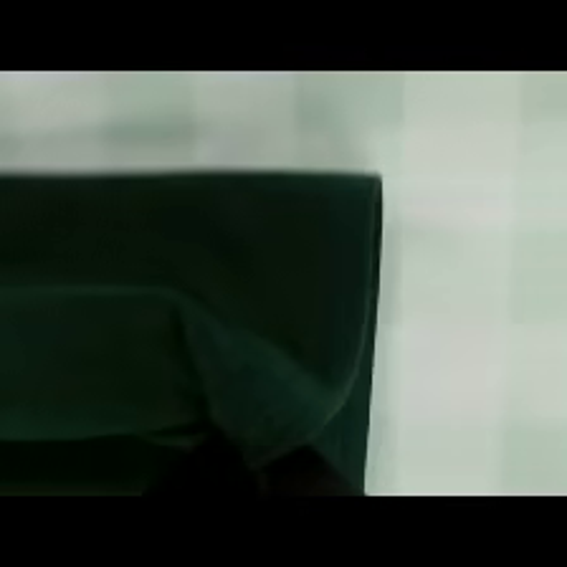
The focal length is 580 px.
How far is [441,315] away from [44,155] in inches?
7.10

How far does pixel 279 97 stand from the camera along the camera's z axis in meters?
0.228

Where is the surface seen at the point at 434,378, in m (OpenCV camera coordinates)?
(0.077, 0.026, 0.239)

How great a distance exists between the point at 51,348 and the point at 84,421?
3.4cm

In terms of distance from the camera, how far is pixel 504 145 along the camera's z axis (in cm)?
21.5

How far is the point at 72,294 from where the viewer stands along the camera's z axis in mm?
244

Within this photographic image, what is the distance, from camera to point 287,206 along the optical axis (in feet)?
0.758

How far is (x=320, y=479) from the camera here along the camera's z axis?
139 mm

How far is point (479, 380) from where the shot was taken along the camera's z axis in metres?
0.235

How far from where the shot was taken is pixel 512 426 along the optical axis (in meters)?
0.237

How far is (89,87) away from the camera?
0.242m

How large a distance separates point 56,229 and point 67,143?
0.126ft

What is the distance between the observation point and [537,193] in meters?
0.216

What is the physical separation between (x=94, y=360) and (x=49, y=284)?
0.037m

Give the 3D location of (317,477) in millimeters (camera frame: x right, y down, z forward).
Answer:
(17, 39, 141)

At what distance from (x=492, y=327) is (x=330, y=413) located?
0.240 ft

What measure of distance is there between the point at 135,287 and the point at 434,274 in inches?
4.77

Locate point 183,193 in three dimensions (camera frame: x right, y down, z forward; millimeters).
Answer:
(-25, -50, 236)
